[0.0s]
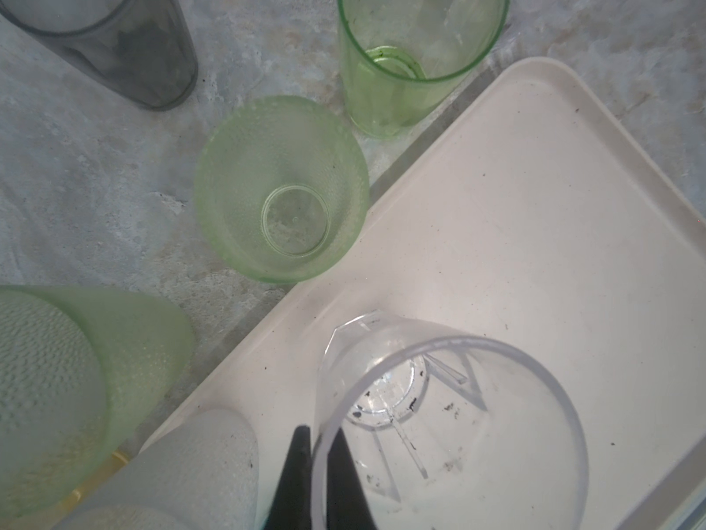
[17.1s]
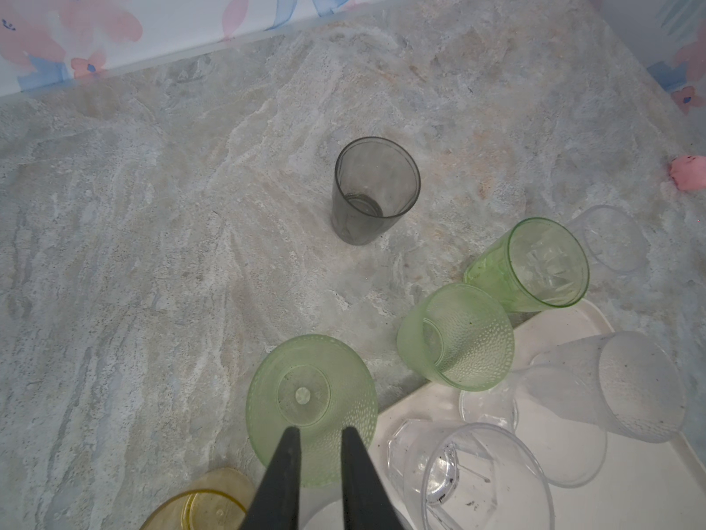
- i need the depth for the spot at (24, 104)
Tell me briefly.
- Around 28.3 cm.
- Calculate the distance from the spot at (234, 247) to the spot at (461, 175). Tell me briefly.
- It comes to 27.8 cm.
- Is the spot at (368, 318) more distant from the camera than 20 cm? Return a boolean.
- True
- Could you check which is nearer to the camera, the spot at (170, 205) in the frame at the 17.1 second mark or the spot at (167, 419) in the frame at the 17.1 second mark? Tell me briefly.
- The spot at (167, 419) in the frame at the 17.1 second mark sits closer.
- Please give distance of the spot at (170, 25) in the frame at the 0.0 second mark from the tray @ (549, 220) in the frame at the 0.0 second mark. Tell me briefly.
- Estimated: 25.4 cm.
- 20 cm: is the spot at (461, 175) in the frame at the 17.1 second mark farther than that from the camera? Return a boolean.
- True
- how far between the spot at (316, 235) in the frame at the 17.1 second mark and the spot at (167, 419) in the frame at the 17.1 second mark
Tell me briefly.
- I'd say 20.6 cm.
